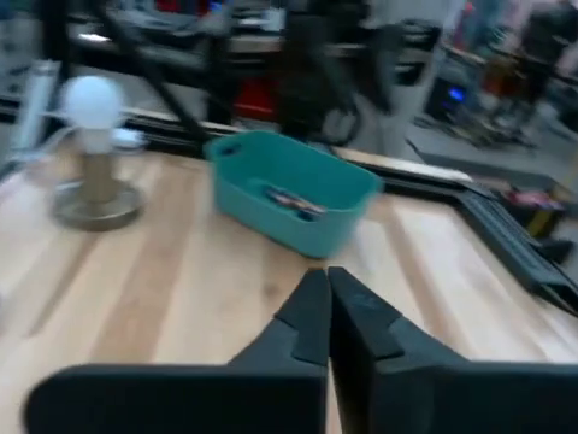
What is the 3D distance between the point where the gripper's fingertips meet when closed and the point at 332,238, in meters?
0.346

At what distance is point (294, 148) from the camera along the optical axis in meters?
0.563

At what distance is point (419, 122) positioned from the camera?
443.0cm

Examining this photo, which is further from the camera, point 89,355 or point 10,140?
point 10,140

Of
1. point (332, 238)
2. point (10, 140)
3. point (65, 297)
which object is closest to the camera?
point (65, 297)

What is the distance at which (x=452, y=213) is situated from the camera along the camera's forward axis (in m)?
0.669

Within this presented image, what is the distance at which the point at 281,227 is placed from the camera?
1.515 feet

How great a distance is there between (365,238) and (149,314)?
304 mm

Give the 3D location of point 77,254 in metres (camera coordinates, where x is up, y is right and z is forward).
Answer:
(-0.038, -0.211, 0.386)

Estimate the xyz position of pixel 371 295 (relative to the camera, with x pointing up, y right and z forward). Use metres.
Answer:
(-0.017, 0.018, 0.086)

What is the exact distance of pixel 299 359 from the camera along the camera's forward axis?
5.9cm

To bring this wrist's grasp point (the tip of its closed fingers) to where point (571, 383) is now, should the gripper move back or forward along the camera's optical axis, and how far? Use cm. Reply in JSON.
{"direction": "back", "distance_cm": 7.5}

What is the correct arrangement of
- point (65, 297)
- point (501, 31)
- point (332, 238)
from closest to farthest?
point (65, 297) < point (332, 238) < point (501, 31)

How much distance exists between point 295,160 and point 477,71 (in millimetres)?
4682

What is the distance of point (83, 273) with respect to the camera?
36.7 centimetres

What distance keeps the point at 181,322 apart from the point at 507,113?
4878 millimetres

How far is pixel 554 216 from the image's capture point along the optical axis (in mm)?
2037

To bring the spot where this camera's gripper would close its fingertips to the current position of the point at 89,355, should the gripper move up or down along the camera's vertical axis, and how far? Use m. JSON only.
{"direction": "down", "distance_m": 0.087}

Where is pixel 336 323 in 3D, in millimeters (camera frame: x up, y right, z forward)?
(-22, 10, 81)

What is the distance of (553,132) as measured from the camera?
4600mm

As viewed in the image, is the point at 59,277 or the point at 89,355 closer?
the point at 89,355

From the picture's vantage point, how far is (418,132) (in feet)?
13.524

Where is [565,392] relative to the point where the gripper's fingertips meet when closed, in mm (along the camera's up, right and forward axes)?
(4, 15, -75)

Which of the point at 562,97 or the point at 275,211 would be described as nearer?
the point at 275,211

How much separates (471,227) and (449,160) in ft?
10.438

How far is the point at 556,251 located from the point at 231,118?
753 millimetres
